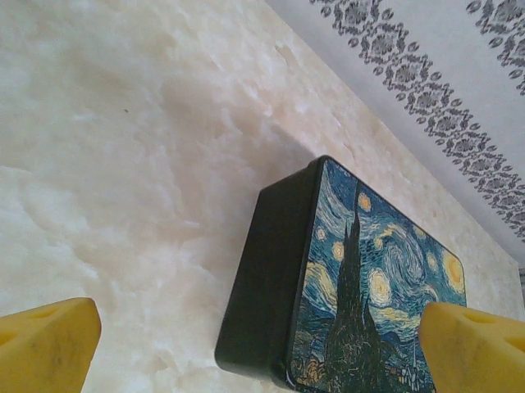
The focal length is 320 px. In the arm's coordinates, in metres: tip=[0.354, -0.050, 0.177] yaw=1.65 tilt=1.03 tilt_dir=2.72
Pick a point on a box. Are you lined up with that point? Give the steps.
Box: pixel (362, 286)
Where the gripper would land if it went straight down: (103, 323)
Offset right in the image ≈ 0.163 m
Offset up in the image ≈ 0.029 m
Image right, in the arm's axes = (cos(yaw), sin(yaw)) = (cos(1.65), sin(1.65)) = (-0.079, 0.997)
Image up, in the arm's axes = (-sin(yaw), cos(yaw)) = (-0.997, -0.079)
Move = offset right × image right + offset up × image up = 0.163 × (-0.079, 0.997) + 0.029 × (-0.997, -0.079) = (-0.042, 0.160) m
Goal = tip + move = (0.354, -0.050) + (-0.042, 0.160) = (0.312, 0.110) m
Length of the move = √((-0.042)² + 0.160²) = 0.165 m
Lined up (within 0.02 m)? 0.165 ≥ 0.02, so no
